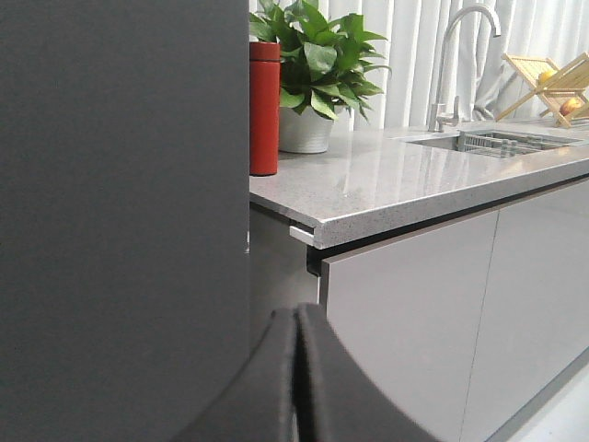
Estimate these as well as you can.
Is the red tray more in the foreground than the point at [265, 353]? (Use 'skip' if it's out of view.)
skip
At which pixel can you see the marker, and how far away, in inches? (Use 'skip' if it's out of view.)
skip
